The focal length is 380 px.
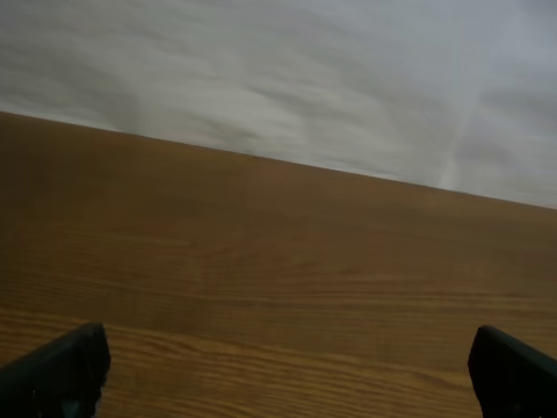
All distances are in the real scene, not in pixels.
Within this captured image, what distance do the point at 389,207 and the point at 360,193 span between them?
0.166ft

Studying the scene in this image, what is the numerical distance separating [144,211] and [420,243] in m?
0.349

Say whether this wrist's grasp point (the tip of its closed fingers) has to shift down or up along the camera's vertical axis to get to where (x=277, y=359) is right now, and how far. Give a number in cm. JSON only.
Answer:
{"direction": "down", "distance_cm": 8.4}

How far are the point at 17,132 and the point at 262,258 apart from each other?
0.448m

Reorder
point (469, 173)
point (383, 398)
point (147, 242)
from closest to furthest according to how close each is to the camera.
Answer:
point (383, 398)
point (147, 242)
point (469, 173)

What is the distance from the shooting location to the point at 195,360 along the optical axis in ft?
0.944

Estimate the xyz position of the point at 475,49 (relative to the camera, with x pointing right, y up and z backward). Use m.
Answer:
(0.286, 0.231, -0.538)

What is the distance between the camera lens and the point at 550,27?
1.690 feet

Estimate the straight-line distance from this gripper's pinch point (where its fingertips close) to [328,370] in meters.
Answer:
0.225

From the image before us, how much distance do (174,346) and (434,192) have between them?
1.671ft

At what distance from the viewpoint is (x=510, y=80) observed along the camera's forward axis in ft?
1.824

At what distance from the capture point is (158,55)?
566mm

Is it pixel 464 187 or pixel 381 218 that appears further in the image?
pixel 464 187

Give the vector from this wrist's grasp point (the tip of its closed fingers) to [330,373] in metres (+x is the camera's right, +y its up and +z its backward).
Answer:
(0.039, -0.094, -0.199)

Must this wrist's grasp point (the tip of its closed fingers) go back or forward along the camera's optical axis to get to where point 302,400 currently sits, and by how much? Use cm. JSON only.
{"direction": "forward", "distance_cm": 17.7}

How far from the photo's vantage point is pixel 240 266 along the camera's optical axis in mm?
391

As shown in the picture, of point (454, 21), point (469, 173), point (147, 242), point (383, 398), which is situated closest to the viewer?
point (383, 398)

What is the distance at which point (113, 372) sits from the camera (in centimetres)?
26.9

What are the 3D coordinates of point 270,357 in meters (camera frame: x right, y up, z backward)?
(-0.006, -0.119, -0.302)

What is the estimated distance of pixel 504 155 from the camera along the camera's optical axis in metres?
0.617

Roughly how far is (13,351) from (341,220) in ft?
1.225

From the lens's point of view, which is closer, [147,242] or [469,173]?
[147,242]

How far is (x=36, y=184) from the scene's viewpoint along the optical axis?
1.522 feet

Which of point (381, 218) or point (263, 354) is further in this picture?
point (381, 218)

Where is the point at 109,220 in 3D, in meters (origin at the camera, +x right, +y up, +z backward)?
(-0.189, -0.012, -0.423)

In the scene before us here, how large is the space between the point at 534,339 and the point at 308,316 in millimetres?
229

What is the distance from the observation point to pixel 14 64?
0.582 meters
